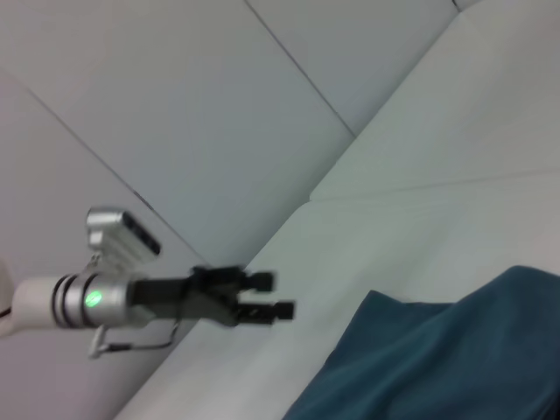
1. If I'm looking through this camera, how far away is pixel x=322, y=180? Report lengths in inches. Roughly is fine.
The depth is 40 in.
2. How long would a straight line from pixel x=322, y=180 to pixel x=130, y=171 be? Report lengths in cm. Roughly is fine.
Looks like 35 cm.
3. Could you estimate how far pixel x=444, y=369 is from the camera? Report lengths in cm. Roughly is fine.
I'd say 41 cm.
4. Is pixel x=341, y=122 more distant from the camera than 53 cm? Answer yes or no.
Yes
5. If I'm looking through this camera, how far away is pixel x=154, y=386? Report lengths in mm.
Depth: 846 mm.
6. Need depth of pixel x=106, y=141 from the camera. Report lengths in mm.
Somewhere near 905 mm.
